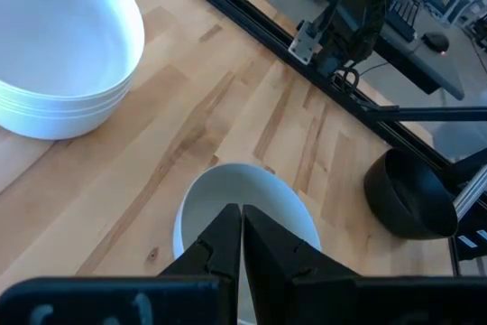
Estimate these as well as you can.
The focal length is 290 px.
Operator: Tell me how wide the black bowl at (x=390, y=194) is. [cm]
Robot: Approx. 14.2 centimeters
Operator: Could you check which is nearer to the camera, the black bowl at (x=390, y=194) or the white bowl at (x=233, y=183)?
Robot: The white bowl
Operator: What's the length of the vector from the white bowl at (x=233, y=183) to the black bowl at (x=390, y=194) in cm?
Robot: Approx. 27.2 centimeters
